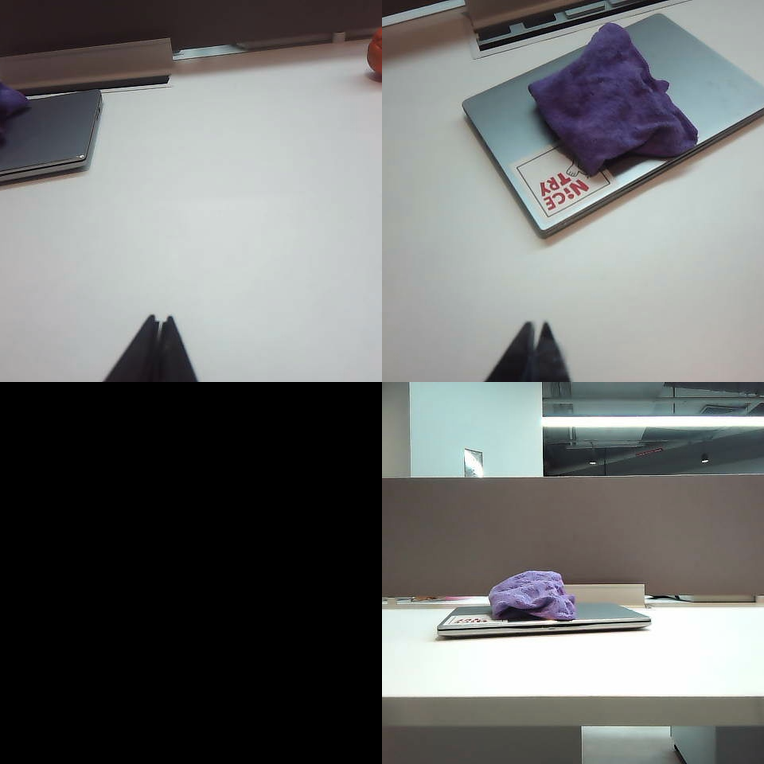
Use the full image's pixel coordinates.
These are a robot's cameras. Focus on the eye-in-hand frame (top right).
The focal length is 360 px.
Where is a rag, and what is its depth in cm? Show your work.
Position in the image: (612, 101)
Edges: (573, 62), (649, 157)
Span in pixels = sqrt((649 - 573)^2 + (157 - 62)^2) = 122 px
Actual span ≈ 13.4 cm
Distance = focal length * actual span / span in pixels = 360 * 13.4 / 122 = 39.5 cm
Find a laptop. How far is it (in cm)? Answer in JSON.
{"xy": [716, 79], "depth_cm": 45.8}
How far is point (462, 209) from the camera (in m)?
0.410
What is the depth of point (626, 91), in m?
0.388
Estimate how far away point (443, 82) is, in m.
0.538
